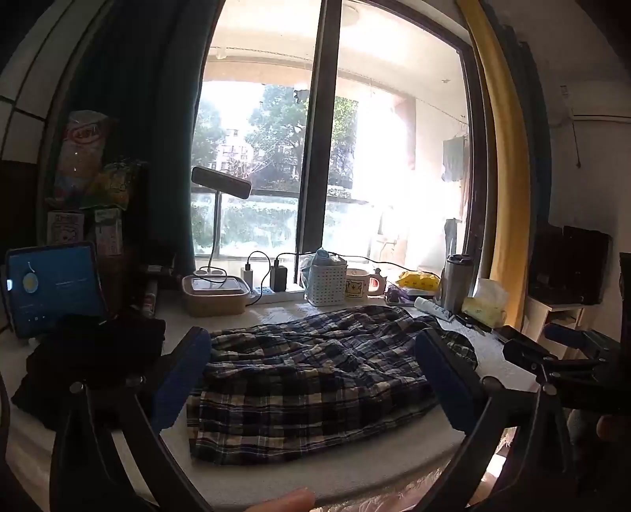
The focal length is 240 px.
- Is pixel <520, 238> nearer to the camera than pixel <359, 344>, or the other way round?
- Pixel <359, 344>.
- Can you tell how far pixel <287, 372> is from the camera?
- Around 28.8cm.
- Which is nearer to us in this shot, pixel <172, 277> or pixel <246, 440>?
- Pixel <246, 440>.
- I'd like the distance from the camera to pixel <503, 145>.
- Around 66.3cm.
